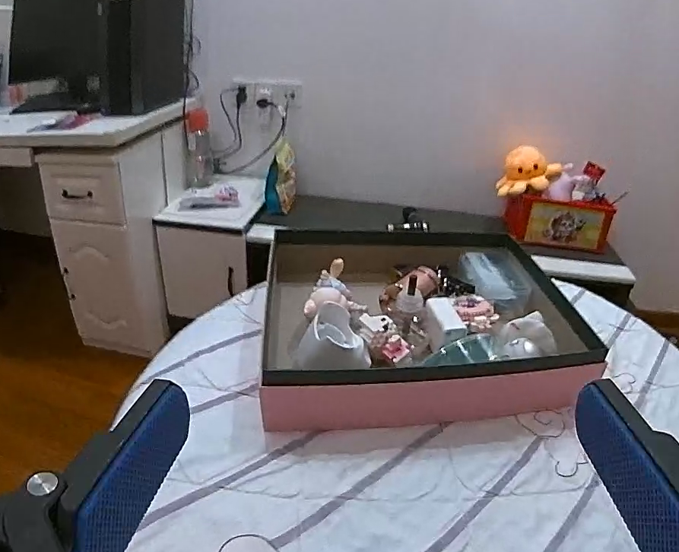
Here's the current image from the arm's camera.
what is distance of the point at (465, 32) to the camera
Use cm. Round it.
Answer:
around 130cm
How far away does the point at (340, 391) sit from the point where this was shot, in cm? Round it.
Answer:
around 33cm
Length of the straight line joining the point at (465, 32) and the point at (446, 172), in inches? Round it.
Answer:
around 19in
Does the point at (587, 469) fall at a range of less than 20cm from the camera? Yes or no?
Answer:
no
